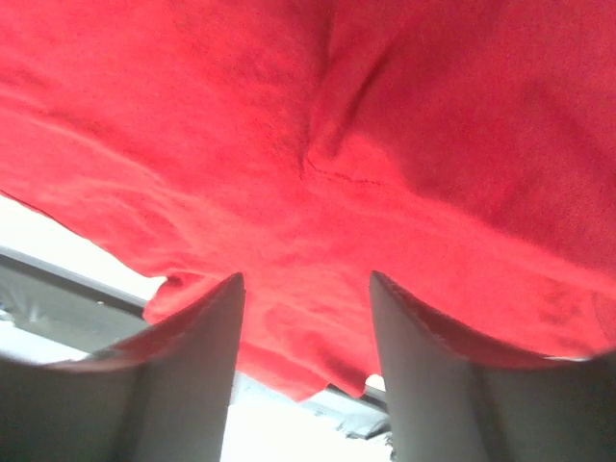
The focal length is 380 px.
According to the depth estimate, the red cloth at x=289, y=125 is sixteen centimetres from the camera.
